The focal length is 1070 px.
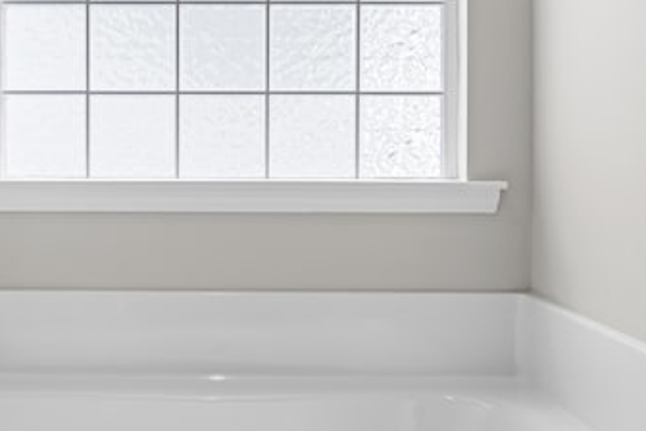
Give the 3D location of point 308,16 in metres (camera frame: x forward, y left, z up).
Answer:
(2.64, 0.04, 0.49)

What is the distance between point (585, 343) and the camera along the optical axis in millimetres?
2153

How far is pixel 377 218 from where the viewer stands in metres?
2.55

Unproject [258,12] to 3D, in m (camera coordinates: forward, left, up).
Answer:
(2.63, 0.16, 0.50)

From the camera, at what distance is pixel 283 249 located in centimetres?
253

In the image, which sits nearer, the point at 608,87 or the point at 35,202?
the point at 608,87

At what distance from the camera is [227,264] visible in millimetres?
2526

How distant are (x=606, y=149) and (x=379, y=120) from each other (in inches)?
27.9

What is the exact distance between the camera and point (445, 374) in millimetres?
2575

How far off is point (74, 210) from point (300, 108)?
614mm

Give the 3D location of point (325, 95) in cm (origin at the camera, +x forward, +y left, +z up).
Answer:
(265, -1, 30)

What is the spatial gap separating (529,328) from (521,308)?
56 mm

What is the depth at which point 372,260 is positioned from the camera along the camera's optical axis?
8.39ft

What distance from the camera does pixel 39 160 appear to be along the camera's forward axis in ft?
8.50

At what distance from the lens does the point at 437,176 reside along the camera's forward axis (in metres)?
2.67

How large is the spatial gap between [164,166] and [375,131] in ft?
1.74

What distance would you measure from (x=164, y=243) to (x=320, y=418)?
0.54 m

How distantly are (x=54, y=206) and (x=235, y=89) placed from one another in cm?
53

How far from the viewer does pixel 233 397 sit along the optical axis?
2359 millimetres

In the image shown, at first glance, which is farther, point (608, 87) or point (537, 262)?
point (537, 262)

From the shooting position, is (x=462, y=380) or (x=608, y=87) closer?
(x=608, y=87)
